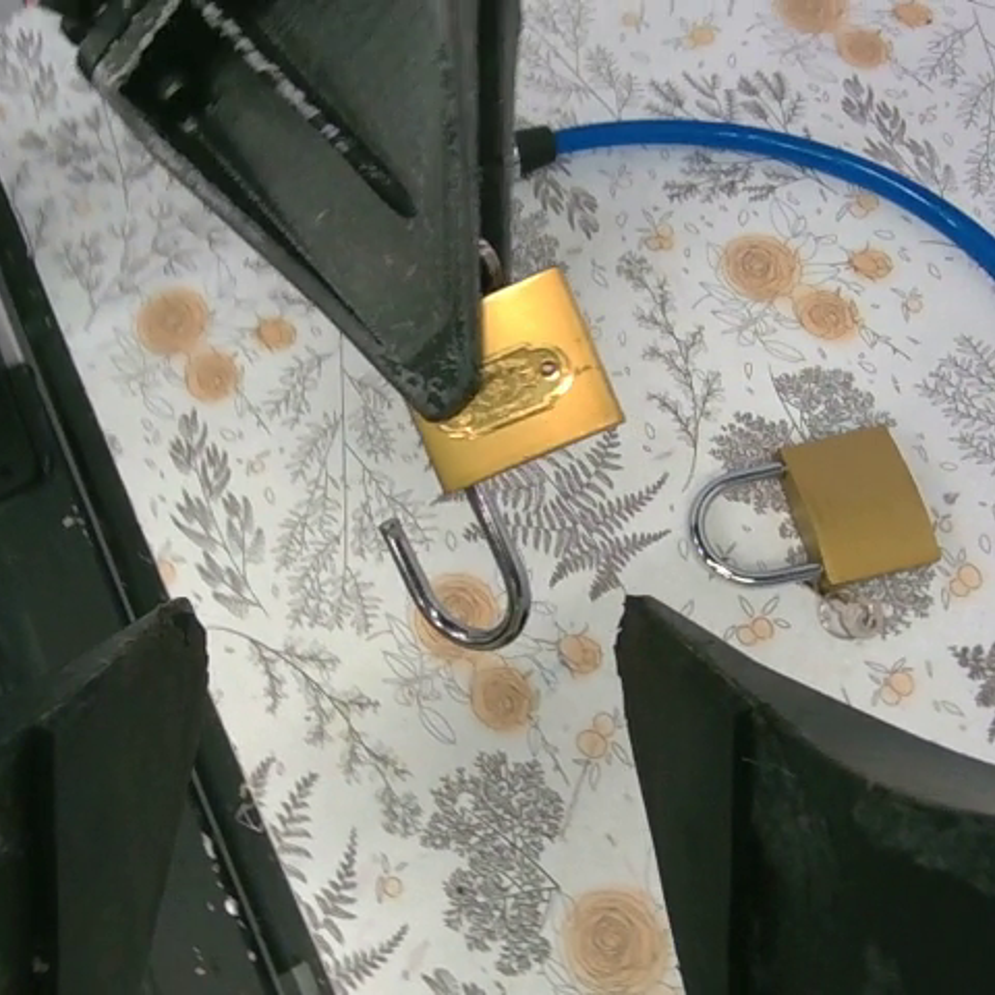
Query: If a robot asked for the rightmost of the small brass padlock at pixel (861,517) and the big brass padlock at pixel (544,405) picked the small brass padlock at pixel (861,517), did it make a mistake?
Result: No.
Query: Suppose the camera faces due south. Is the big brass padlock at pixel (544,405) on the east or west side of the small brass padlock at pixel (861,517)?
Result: East.
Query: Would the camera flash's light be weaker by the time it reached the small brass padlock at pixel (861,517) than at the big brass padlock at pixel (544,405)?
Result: Yes.
